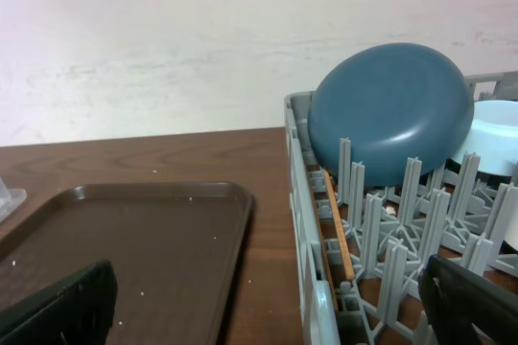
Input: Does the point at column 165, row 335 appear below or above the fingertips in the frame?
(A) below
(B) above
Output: A
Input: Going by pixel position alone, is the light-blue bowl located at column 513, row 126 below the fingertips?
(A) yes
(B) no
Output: B
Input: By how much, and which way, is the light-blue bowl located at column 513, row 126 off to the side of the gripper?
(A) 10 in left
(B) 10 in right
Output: B
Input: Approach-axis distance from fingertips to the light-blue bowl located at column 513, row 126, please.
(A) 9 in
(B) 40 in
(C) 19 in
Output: A
